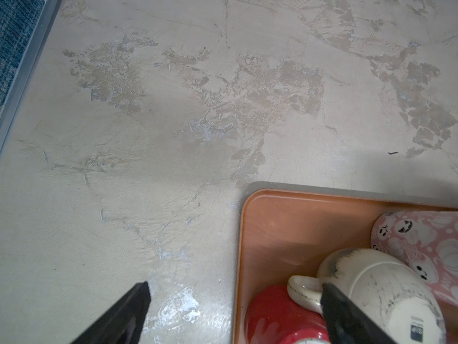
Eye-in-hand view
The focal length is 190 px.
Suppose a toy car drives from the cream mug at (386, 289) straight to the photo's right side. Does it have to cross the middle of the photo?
no
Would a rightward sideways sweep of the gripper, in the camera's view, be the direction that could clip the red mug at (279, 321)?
yes
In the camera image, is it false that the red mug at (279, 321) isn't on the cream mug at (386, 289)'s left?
yes
